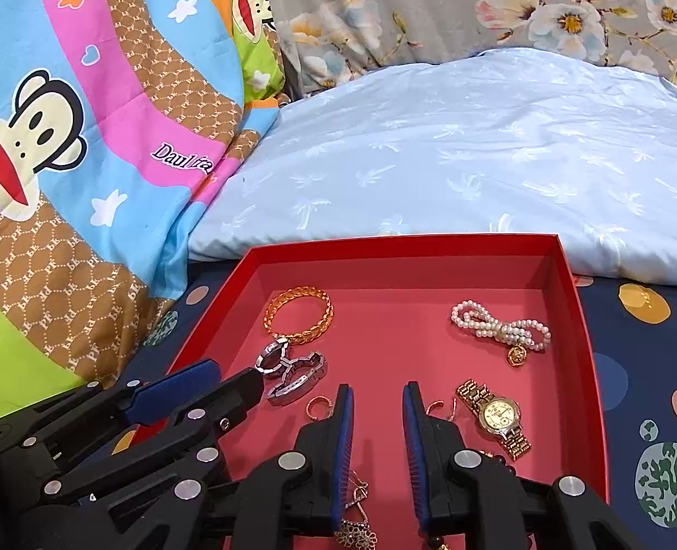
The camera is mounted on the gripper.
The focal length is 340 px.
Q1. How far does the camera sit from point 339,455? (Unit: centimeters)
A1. 7.9 cm

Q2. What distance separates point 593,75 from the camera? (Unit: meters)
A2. 0.551 m

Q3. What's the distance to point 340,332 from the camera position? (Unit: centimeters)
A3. 24.3 cm

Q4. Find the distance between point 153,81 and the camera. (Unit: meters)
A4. 0.477 m

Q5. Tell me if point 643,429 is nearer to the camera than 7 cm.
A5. no

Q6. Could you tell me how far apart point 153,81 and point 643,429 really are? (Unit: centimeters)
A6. 75.7 cm

